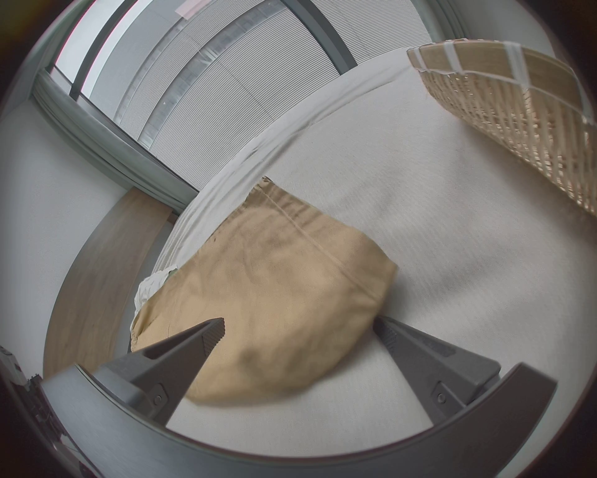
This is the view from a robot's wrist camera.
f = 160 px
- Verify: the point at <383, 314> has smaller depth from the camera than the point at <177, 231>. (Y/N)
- Y
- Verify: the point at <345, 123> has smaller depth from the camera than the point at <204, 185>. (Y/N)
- Y
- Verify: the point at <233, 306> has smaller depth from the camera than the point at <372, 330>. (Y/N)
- N
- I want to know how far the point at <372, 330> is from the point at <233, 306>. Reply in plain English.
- Straight-line distance, the point at <372, 330> to the point at <233, 306>: 11.4 centimeters.
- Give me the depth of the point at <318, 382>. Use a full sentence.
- The point at <318, 382> has a depth from the camera of 7.3 centimeters.
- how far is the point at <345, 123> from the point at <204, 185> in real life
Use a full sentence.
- The Euclidean distance from the point at <204, 185> to the point at <345, 123> measures 121.2 centimeters.
